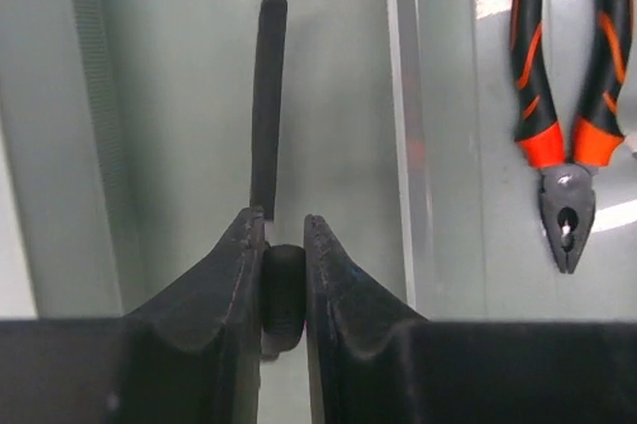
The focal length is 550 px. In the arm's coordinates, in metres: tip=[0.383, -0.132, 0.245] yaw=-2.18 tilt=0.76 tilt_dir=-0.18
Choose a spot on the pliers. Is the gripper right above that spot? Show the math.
Pliers: at (565, 196)
Where the gripper would land: (369, 158)
Offset right in the image ≈ 0.090 m
Offset up in the image ≈ -0.036 m
Image right, in the arm's axes = (cos(yaw), sin(yaw)) = (cos(-2.18), sin(-2.18)) = (-0.572, -0.820)
Image up, in the arm's axes = (-sin(yaw), cos(yaw)) = (0.820, -0.572)
Move = offset right * image right + offset up * image up = 0.090 * (-0.572, -0.820) + (-0.036) * (0.820, -0.572) = (-0.081, -0.053) m
Goal = tip + move = (0.383, -0.132) + (-0.081, -0.053) = (0.302, -0.185) m
Length of the move = sqrt((-0.081)^2 + (-0.053)^2) = 0.097 m
Lined up (within 0.02 m)? 0.097 >= 0.02, so no
